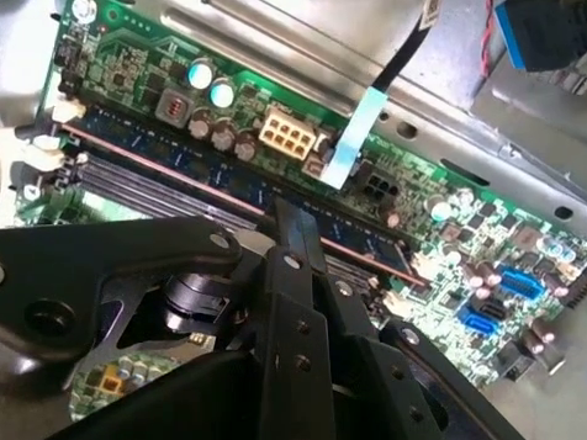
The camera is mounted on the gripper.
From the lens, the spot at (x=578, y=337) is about 224 mm away.
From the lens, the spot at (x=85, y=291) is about 74 mm away.
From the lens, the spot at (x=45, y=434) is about 60 mm away.
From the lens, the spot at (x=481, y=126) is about 205 mm away.
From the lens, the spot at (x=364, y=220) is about 201 mm away.
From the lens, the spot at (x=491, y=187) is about 215 mm away.
